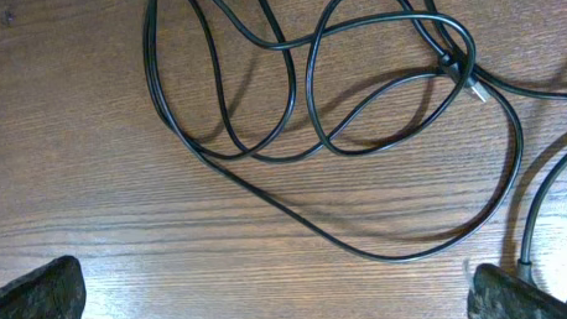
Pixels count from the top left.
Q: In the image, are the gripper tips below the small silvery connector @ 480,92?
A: yes
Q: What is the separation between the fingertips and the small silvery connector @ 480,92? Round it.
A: roughly 16 centimeters
